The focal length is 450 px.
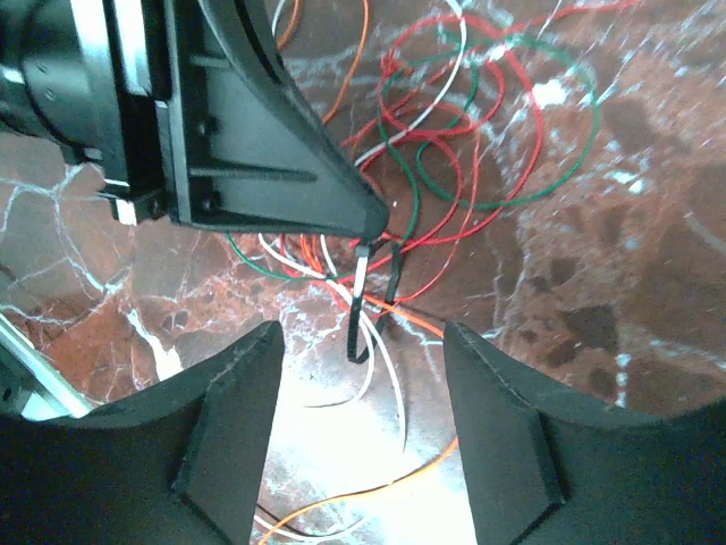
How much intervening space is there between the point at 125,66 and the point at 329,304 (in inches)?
6.50

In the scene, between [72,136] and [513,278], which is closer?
[72,136]

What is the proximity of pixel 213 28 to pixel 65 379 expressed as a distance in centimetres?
30.3

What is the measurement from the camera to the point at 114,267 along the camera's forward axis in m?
0.33

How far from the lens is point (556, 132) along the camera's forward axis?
241 mm

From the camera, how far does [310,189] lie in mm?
175

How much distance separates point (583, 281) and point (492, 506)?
0.17 meters

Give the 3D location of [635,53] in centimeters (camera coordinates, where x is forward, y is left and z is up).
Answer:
(23.3, -14.3, 11.7)

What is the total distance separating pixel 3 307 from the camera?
36.1 centimetres

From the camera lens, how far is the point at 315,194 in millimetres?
175

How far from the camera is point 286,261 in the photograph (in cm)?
28.3

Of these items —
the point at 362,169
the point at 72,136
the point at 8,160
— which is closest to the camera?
the point at 72,136

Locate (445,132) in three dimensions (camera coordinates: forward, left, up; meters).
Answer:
(0.260, -0.046, 0.084)

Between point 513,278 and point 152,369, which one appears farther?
point 152,369

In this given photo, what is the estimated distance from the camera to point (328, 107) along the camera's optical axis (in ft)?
0.94

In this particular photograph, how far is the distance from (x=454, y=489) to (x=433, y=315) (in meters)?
0.09

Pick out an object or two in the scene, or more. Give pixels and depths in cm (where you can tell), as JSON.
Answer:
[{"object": "wires", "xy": [454, 136]}, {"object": "zip tie", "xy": [354, 324]}, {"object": "tabletop", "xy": [635, 284], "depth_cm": 22.1}]

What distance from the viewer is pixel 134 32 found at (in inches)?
5.22
